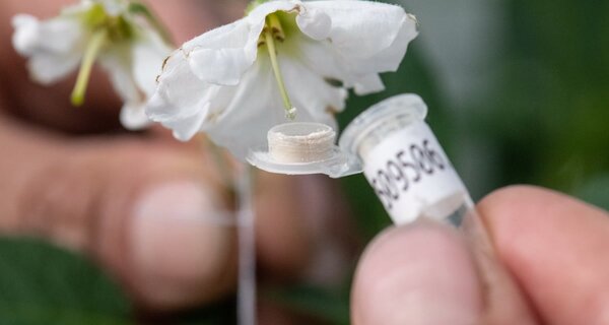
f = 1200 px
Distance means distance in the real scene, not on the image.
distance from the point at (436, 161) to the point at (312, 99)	1 in.
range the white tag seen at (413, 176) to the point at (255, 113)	1 in.
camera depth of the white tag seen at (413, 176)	7 in.
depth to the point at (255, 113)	7 in.
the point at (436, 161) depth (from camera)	7 in.
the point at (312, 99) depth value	7 in.
